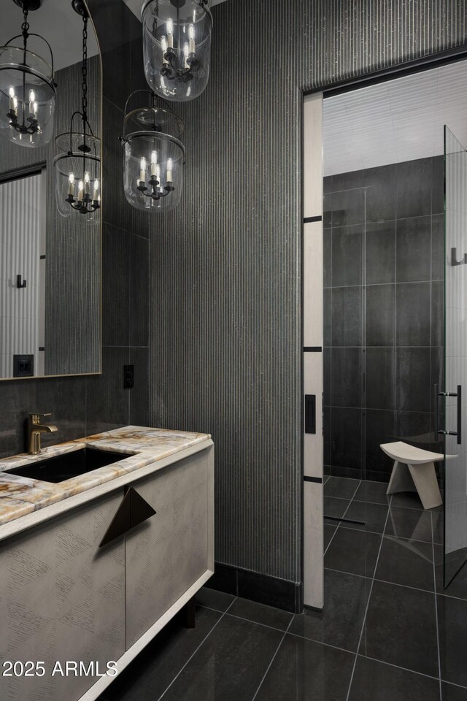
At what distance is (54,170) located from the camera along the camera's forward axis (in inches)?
65.9

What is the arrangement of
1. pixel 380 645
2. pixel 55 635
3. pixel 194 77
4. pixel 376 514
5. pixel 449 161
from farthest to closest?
pixel 376 514, pixel 449 161, pixel 380 645, pixel 194 77, pixel 55 635

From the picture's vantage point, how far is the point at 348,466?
2.38 metres

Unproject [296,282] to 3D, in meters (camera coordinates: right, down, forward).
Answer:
(0.30, -0.32, 1.89)

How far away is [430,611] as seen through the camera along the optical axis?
6.16ft

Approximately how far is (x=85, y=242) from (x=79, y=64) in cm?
82

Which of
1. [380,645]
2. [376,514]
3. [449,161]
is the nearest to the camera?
[380,645]

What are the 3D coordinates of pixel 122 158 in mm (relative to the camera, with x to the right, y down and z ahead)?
(-587, -1010, 2098)

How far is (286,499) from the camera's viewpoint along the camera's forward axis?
1912mm

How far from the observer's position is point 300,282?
1890 mm

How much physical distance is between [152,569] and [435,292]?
6.63 ft

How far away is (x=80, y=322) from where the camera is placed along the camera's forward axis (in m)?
1.84

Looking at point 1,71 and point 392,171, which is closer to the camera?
point 1,71

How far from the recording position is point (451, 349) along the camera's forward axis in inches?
79.2

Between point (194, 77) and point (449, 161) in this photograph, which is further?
point (449, 161)

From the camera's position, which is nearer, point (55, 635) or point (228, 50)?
point (55, 635)

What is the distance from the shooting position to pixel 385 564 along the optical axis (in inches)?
88.9

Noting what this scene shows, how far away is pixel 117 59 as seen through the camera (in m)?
2.09

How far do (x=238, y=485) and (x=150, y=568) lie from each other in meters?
0.67

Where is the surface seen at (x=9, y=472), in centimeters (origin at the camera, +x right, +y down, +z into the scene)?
(-77, 42, 137)

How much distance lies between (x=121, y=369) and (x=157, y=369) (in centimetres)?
24

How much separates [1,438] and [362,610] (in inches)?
70.3

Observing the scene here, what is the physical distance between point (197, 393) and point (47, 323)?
0.83 metres
